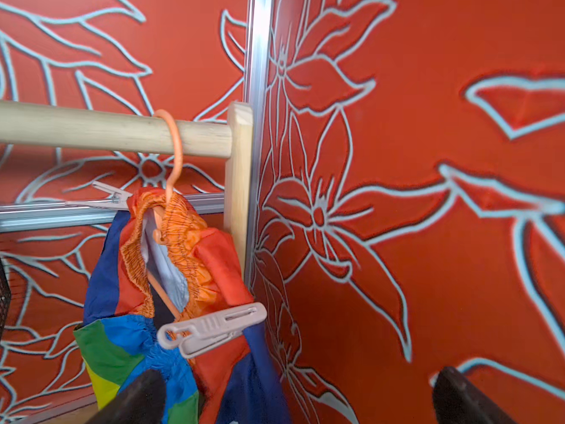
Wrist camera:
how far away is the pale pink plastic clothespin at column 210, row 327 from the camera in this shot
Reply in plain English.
About 17.5 centimeters from the camera.
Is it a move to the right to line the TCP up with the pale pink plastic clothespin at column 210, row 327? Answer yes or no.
no
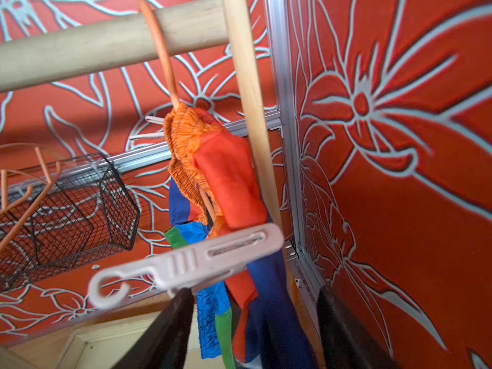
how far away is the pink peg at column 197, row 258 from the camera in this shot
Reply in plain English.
About 8.2 centimeters from the camera.
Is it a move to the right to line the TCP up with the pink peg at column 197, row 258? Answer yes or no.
no
